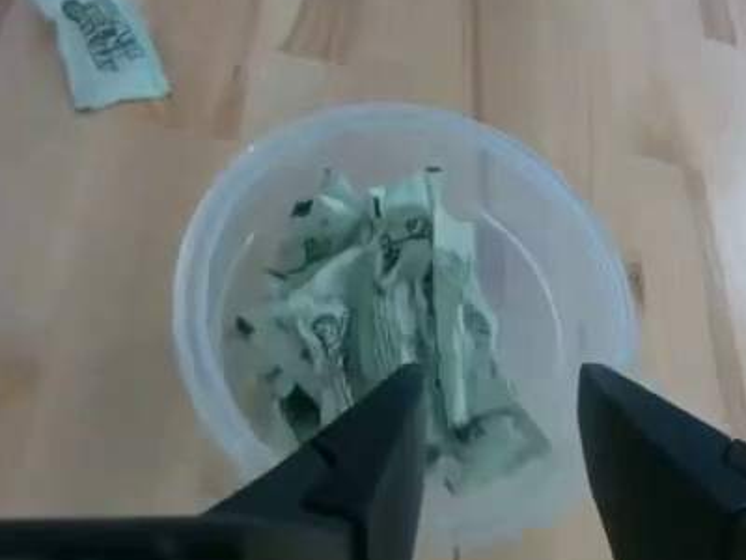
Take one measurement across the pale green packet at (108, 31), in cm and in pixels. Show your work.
Physical size ≈ 3.1 cm
Endpoints: (61, 53), (140, 18)
Size in the image = √((140 - 61)² + (53 - 18)²) = 86 px
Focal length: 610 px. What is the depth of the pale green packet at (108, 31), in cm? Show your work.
Depth = focal length × physical size / size in the image = 610 × 3.1 / 86 = 22.0 cm
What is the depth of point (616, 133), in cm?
29.7
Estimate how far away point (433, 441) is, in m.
0.147
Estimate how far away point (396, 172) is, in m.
0.165
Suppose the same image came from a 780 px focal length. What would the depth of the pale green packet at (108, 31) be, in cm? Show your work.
Depth = focal length × physical size / size in the image = 780 × 3.1 / 86 = 28.1 cm
